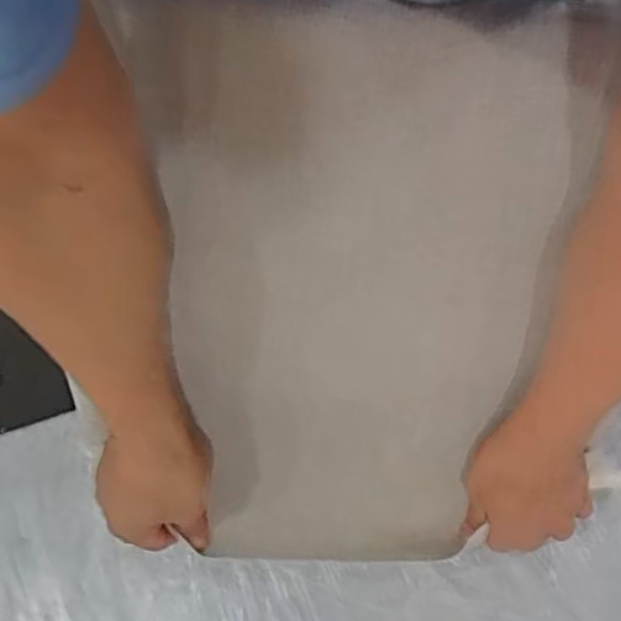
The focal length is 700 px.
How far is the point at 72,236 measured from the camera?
0.354 metres

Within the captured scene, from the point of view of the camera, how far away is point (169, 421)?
1.604 ft

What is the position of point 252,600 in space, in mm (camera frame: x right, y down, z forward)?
(-48, 248, 598)

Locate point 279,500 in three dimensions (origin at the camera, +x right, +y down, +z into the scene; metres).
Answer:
(-0.025, 0.159, 0.584)

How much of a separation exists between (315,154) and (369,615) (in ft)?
1.311

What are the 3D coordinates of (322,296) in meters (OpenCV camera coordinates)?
(0.009, -0.009, 0.476)

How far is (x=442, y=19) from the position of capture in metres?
0.366

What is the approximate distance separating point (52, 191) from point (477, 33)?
228 millimetres

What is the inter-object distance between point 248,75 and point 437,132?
111 millimetres

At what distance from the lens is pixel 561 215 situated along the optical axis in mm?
418

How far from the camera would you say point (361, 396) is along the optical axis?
533 millimetres

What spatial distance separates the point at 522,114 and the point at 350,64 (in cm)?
10.1

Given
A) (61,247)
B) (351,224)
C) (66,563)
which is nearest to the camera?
(61,247)

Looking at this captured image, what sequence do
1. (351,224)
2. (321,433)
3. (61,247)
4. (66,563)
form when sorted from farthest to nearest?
(66,563) > (321,433) > (351,224) > (61,247)

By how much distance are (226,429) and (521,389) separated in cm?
23.5

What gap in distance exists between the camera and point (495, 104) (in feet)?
1.259

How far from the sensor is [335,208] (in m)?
0.435

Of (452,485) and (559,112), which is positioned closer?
(559,112)

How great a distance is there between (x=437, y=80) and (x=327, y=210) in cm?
10.4

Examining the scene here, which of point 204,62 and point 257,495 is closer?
point 204,62

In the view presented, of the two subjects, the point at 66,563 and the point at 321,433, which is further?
the point at 66,563

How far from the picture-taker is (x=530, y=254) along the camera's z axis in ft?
1.444

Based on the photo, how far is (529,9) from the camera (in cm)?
36.5
